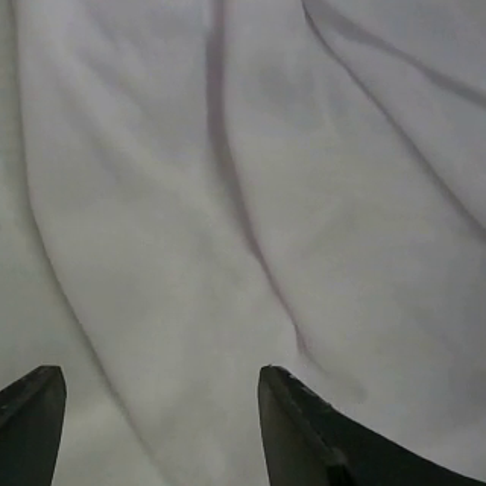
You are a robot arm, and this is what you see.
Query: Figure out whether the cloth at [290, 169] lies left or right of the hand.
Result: right
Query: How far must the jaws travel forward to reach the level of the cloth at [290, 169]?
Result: 96 mm
